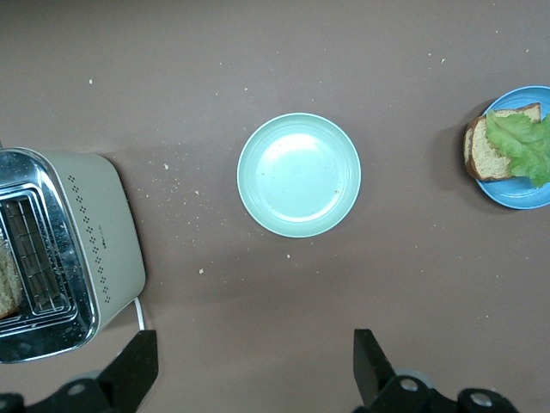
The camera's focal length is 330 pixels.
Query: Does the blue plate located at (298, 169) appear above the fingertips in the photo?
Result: yes
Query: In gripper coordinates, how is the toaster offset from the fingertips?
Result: 22.8 centimeters to the left, 0.5 centimeters up and 21.9 centimeters forward
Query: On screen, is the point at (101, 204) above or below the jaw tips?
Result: above
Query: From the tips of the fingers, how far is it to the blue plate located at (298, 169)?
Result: roughly 41.2 centimeters
